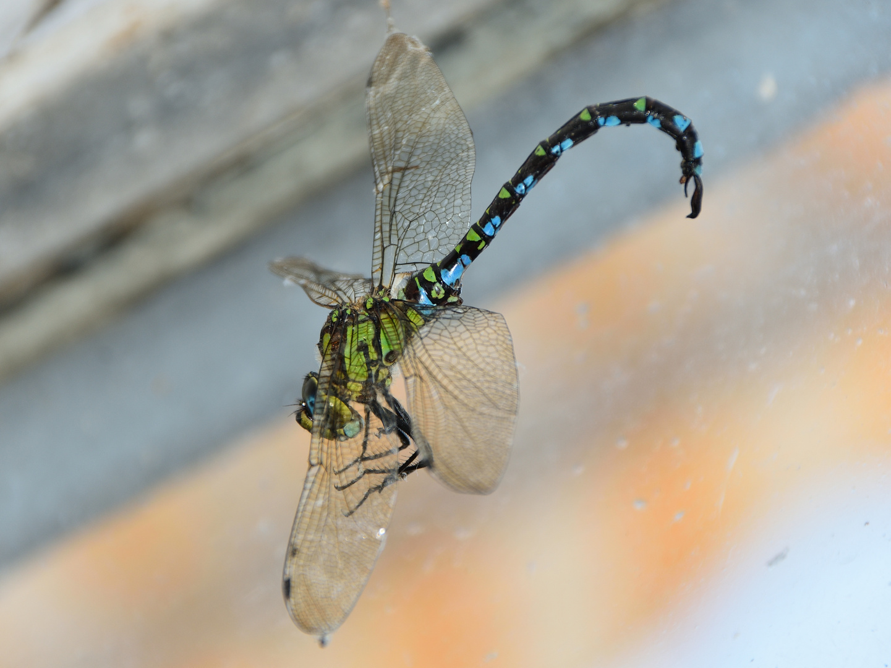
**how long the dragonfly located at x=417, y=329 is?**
2.6 in

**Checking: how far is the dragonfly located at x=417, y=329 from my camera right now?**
4.1 in

